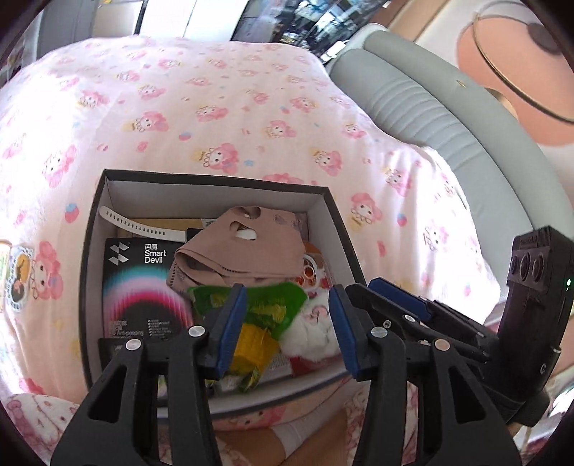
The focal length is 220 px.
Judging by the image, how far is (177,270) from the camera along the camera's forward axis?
0.680 ft

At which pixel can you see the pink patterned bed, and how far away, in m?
(201, 93), 0.481 m

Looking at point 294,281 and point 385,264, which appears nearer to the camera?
point 294,281

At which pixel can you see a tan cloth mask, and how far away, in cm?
[244, 251], 25.4 cm

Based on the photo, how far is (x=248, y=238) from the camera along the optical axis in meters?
0.273

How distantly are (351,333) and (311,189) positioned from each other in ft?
0.801

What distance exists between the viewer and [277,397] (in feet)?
0.501

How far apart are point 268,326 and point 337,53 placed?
56.69 inches

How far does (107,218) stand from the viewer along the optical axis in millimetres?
172

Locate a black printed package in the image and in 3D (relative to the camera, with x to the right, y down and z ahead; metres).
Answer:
[143, 286], at (-0.149, 0.056, 0.194)

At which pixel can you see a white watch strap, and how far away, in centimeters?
(141, 228), 21.0 centimeters

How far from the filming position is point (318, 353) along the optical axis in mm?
204

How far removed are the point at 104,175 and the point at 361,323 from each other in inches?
10.08

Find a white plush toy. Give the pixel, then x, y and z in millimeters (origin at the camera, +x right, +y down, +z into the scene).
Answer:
(312, 326), at (28, 94, 210)

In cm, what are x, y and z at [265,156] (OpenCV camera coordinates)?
(-4.0, -16.2, 43.7)

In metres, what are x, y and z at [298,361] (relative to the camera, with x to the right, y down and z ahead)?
(0.016, 0.150, 0.229)

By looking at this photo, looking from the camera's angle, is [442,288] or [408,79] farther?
[408,79]

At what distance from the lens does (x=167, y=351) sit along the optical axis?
0.067 m

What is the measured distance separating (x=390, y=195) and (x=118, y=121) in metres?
0.617

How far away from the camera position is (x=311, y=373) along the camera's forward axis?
0.220 m

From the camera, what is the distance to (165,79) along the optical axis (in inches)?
17.93

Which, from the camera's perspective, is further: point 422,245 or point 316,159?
point 316,159

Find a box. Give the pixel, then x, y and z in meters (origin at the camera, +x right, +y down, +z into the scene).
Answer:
[333, 214], at (0.067, -0.027, 0.299)
